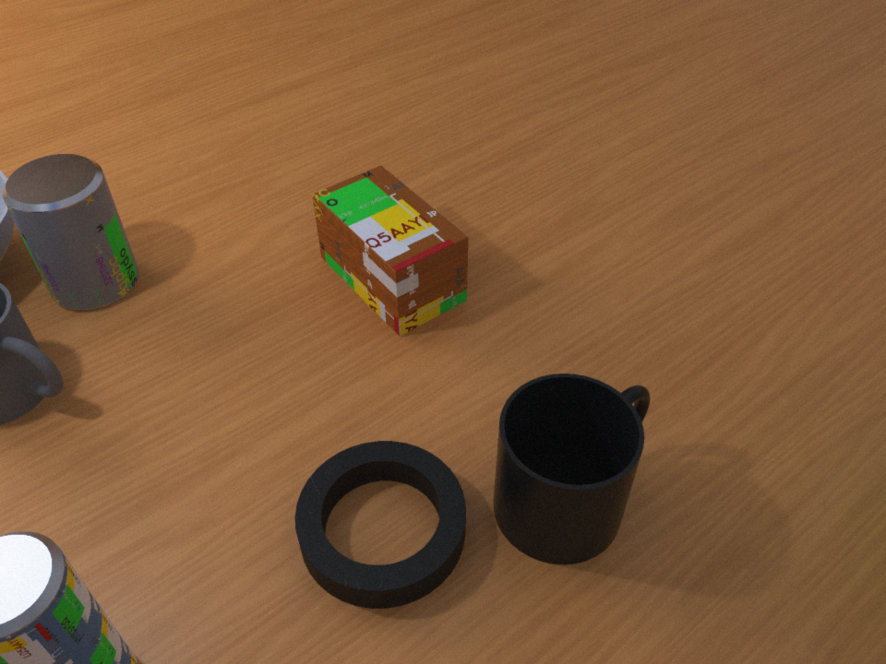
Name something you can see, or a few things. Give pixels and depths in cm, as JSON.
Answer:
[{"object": "mug", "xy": [567, 450], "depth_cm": 56.1}]

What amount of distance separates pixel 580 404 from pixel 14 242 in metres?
0.542

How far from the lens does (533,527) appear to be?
19.24 inches

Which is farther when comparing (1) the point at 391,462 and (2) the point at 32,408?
(2) the point at 32,408

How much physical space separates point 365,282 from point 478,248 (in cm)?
12.3

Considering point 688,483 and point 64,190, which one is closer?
point 688,483

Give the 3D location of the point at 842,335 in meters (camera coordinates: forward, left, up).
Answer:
(0.651, -0.323, -0.003)

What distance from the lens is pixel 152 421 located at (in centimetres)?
59.2

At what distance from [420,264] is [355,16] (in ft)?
1.902

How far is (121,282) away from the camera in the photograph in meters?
0.671

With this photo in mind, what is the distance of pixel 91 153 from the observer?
834 mm

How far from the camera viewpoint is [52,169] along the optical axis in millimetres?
625

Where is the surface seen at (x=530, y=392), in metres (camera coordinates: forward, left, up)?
(0.507, -0.055, -0.038)

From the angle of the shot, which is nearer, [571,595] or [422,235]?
[571,595]

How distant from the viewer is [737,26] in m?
1.030

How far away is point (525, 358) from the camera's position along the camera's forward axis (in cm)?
63.4

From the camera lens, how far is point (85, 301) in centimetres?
66.1

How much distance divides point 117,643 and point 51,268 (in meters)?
0.329
